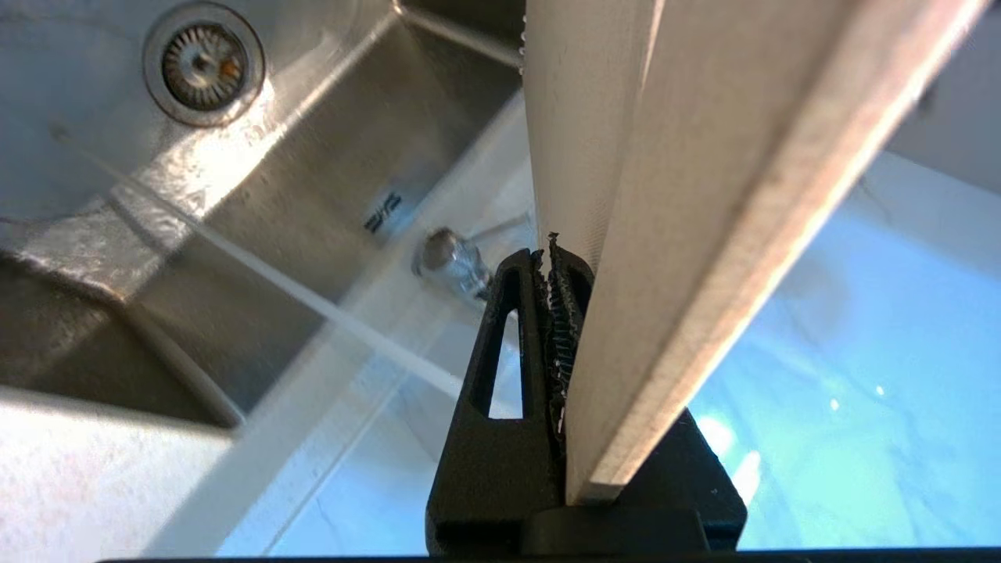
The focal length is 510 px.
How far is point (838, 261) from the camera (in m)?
0.63
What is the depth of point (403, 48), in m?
0.61
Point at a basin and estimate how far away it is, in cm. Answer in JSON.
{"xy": [147, 329], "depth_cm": 49.7}
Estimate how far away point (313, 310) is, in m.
0.50
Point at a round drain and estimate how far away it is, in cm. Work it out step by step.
Pixel: (203, 57)
Edge pixels: (144, 64), (263, 64)
Span in the image = 263 − 144 = 119 px
Actual span ≈ 11.2 cm
Depth = focal length × actual span ÷ span in the image = 510 × 11.2 ÷ 119 = 48.0 cm
